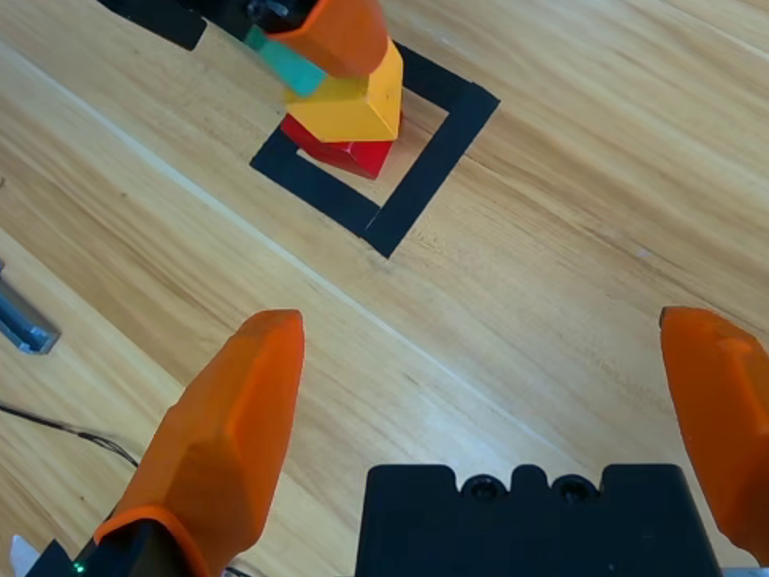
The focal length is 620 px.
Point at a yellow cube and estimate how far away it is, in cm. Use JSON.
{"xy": [348, 108], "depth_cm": 26.0}
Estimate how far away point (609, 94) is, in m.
0.315
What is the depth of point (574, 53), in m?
0.323
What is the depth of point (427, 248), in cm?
32.0
